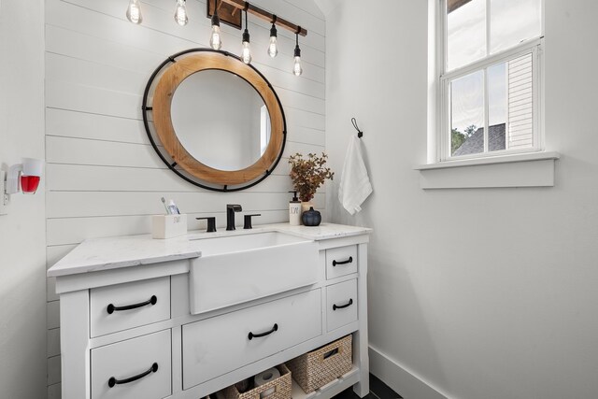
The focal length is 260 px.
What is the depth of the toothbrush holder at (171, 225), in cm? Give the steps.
Edge pixels: (151, 226), (187, 226)
Physical size ≈ 17.3 cm
Size in the image = 187 - 151 = 36 px
Distance = focal length × physical size / size in the image = 260 × 17.3 / 36 = 124.9 cm
